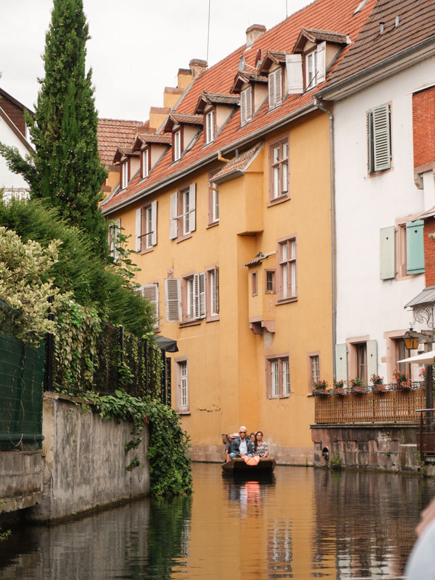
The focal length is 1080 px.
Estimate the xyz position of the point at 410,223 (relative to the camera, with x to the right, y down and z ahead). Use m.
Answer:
(5.06, -1.75, 28.25)

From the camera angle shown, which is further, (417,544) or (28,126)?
(28,126)

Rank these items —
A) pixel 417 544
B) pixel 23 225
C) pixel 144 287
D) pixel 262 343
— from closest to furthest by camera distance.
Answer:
pixel 417 544, pixel 23 225, pixel 262 343, pixel 144 287

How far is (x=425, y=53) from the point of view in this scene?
91.1 feet

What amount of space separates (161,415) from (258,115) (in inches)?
858

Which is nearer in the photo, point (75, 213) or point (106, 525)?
point (106, 525)

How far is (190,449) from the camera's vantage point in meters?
40.6

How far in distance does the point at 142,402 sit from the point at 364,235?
48.0 ft

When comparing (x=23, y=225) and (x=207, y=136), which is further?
(x=207, y=136)

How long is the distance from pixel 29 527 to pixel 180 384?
2977cm

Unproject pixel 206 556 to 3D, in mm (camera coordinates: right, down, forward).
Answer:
(-95, 2268, 9164)

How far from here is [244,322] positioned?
36500 millimetres

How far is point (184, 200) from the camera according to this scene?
42562mm

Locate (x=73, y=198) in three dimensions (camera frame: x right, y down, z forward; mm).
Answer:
(-2903, -1844, 21641)

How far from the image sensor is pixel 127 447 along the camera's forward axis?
52.8 feet

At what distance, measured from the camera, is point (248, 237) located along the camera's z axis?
36906mm

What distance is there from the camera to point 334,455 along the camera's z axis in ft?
98.8

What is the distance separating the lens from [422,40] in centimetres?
2791

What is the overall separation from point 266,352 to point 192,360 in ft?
16.6

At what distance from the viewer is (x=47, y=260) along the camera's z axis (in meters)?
13.1

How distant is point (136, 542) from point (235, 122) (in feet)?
101

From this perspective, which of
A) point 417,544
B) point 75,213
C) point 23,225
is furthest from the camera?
point 75,213

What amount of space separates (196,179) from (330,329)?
37.7 feet
